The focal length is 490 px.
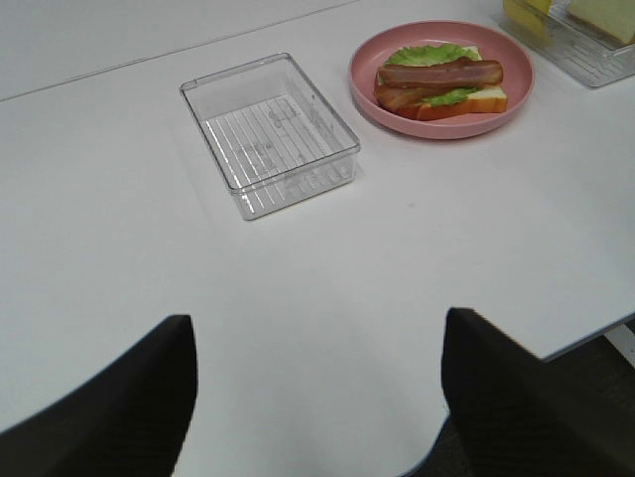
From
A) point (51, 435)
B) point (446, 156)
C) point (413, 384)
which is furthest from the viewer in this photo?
point (446, 156)

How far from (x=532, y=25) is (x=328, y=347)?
0.49 metres

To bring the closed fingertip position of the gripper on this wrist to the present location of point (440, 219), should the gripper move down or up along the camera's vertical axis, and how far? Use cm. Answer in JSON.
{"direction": "up", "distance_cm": 2.9}

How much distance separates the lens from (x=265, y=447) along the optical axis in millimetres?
339

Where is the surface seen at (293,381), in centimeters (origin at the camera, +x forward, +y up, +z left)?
(36.9, -12.3, 1.7)

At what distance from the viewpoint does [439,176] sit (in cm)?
49.9

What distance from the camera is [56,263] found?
456 millimetres

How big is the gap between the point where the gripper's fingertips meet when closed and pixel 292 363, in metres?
0.27

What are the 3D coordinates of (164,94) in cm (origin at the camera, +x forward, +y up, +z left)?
(62.2, 15.4, 19.1)

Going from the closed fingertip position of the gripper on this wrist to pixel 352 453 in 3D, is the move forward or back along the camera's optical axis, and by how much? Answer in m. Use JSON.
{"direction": "forward", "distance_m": 0.213}

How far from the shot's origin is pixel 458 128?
509 millimetres

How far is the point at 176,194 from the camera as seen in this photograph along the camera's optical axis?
505mm

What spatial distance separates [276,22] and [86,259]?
448mm

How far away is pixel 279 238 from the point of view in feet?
1.51

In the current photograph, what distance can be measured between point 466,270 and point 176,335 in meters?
0.36

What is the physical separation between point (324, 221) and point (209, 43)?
14.63 inches

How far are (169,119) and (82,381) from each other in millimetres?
319

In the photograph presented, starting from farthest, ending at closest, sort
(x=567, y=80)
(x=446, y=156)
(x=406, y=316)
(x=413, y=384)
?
(x=567, y=80), (x=446, y=156), (x=406, y=316), (x=413, y=384)

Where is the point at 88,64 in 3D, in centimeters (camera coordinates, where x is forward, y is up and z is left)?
(67.8, 20.9, 31.1)

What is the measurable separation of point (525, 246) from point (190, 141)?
36.9cm

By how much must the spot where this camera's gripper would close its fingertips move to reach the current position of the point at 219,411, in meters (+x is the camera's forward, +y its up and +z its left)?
(0.237, -0.110, 0.070)

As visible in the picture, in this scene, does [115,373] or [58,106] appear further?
[58,106]

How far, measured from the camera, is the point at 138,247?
1.518 ft

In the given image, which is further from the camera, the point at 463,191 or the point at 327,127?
the point at 327,127

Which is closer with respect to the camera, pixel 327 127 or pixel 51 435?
pixel 51 435

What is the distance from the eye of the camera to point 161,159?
0.54 m

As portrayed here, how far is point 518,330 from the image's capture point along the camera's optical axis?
385 mm
